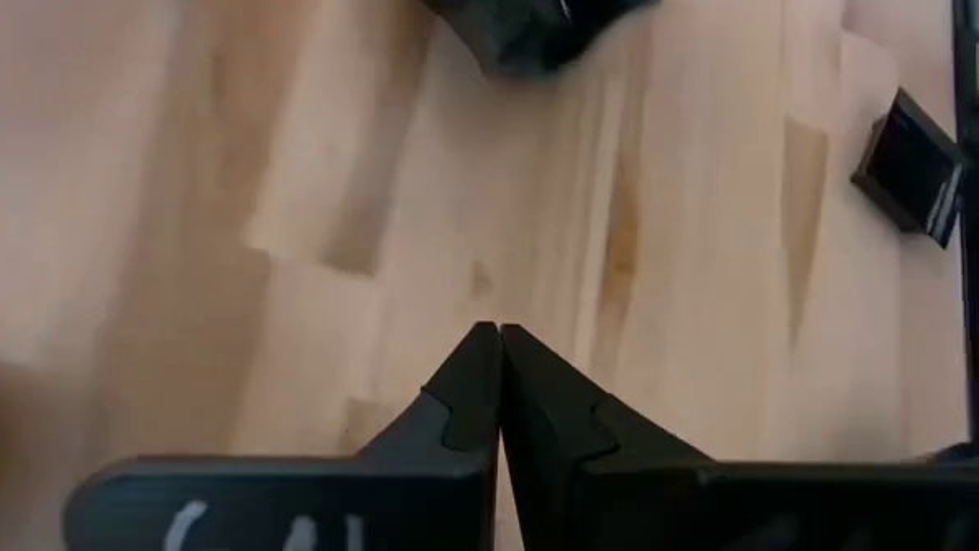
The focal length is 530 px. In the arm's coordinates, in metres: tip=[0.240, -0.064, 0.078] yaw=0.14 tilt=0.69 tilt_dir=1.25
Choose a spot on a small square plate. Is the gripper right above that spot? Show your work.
Small square plate: pixel (910, 160)
Going straight down, the gripper lands at: (405, 371)
Gap right in the image ≈ 0.266 m
Gap up in the image ≈ 0.111 m
Image right, in the arm's axes = (cos(yaw), sin(yaw)) = (cos(0.14), sin(0.14)) = (0.990, 0.140)
Image up, in the arm's axes = (-sin(yaw), cos(yaw)) = (-0.140, 0.990)
Move = gap right × image right + gap up × image up = 0.266 × (0.990, 0.140) + 0.111 × (-0.140, 0.990) = (0.248, 0.147) m
Goal = tip + move = (0.240, -0.064) + (0.248, 0.147) = (0.488, 0.083) m
Length of the move = √(0.248² + 0.147²) = 0.288 m
Lined up (within 0.02 m)? 0.288 ≥ 0.02, so no
